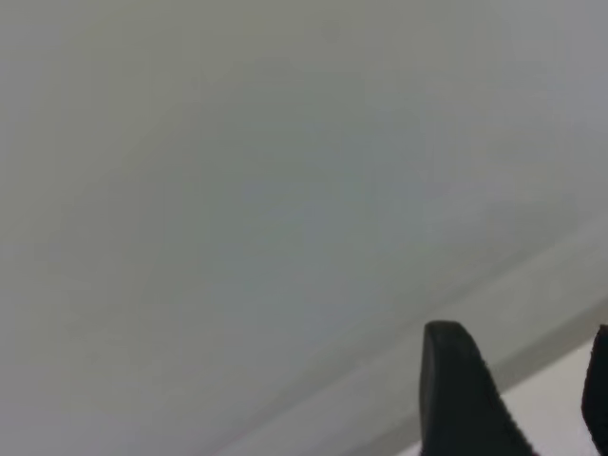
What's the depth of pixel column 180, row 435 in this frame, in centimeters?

44.8 centimeters

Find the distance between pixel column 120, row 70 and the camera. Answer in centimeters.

29.9 centimeters

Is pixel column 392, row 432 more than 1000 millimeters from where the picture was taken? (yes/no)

no

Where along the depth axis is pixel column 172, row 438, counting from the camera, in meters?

0.446 meters

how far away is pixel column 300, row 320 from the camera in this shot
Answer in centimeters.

42.5 centimeters

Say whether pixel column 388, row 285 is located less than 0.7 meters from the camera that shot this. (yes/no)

yes

